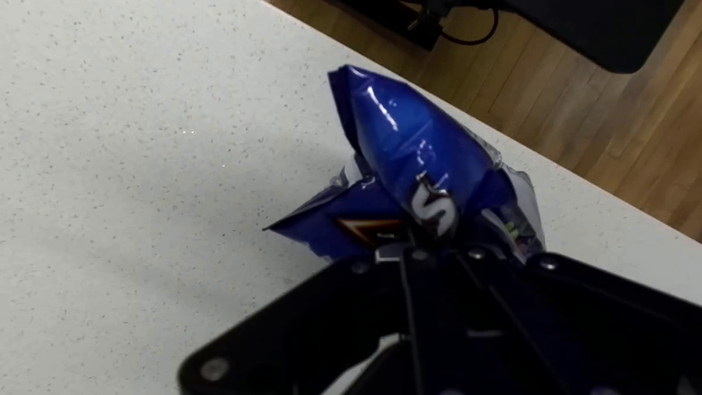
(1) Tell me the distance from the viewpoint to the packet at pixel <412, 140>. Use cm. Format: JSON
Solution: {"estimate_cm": 14.8}
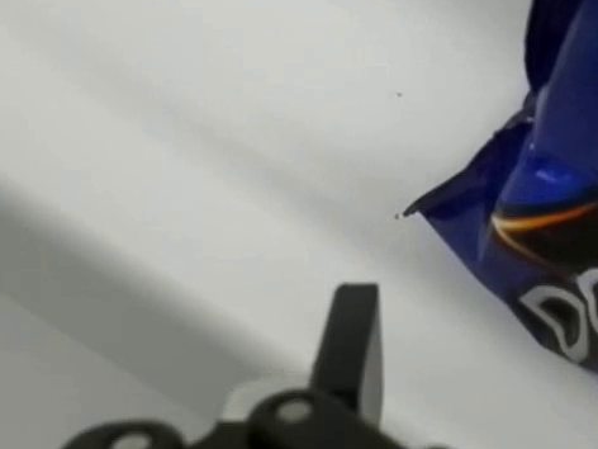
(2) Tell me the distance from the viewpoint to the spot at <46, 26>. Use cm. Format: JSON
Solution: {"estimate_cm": 29.5}
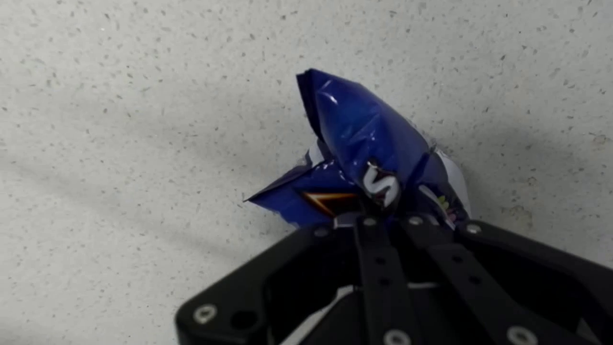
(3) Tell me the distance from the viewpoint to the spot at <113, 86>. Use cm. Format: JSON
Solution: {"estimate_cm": 20.7}
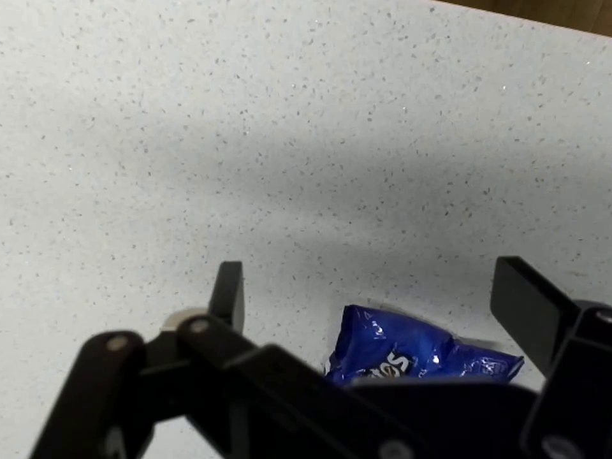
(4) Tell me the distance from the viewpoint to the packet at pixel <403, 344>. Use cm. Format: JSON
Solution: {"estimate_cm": 35.1}
